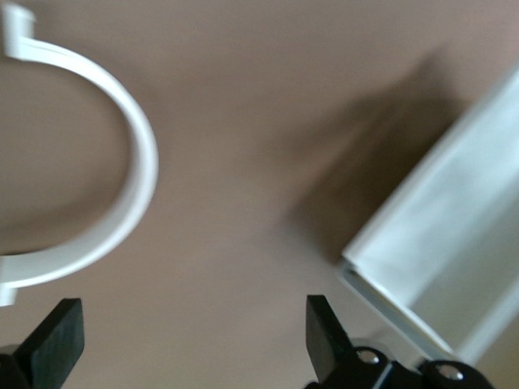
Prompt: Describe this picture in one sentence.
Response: A wrist or gripper camera looks down at a brownish surface with a curved white piece on the left, a pale box-like object on the right, and black gripper fingers at the bottom.

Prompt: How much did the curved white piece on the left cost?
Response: Can't tell from the photo.

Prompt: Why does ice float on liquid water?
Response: Water expands as it freezes, so ice is less dense than liquid water.

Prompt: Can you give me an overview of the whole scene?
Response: The view shows a plain, brownish surface that looks slightly blurry. A white C-shaped piece comes in from the left edge, and a pale, straight-sided object that looks like a tray or box sits at an angle on the right, with a dark shadow beside it. Two black gripper fingers reach in from the bottom, with metal screws visible on the right one.

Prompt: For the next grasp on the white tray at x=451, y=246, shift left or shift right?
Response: right

